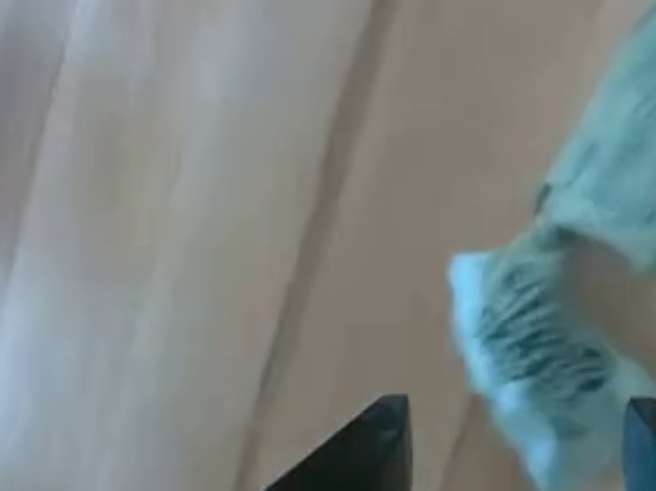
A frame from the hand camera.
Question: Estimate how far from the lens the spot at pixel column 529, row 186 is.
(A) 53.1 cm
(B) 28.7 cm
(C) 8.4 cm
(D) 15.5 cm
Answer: (D) 15.5 cm

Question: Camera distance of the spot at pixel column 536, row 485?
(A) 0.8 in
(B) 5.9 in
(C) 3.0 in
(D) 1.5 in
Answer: (B) 5.9 in

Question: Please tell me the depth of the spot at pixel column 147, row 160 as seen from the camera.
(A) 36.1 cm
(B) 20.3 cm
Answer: (B) 20.3 cm

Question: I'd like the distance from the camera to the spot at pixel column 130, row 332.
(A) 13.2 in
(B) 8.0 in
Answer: (B) 8.0 in

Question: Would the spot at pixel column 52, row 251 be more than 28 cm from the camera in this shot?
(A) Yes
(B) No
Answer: (B) No

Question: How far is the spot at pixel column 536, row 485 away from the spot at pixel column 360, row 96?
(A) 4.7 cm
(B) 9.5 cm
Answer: (B) 9.5 cm

